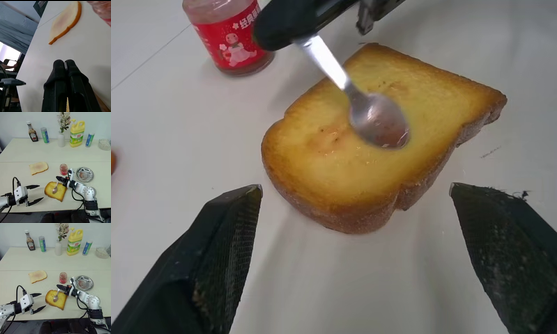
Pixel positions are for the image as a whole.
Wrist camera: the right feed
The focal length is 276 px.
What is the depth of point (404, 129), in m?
0.15
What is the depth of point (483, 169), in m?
0.16
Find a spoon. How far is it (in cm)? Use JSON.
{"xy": [378, 122], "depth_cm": 15.4}
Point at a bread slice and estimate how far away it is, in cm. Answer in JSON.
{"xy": [365, 172], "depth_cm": 14.4}
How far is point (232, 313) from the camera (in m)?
0.07
